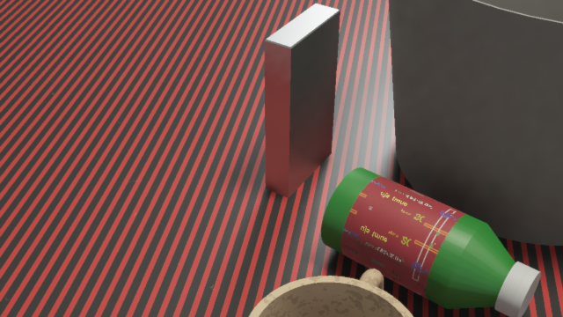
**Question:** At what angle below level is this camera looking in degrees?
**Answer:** 37°.

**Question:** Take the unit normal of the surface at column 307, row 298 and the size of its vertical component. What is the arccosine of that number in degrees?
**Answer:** 88°.

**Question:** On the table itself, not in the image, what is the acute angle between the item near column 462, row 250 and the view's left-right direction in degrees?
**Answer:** 38°.

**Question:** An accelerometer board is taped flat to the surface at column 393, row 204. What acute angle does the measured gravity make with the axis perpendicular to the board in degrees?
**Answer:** 15°.

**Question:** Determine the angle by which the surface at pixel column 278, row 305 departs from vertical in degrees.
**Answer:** 1°.

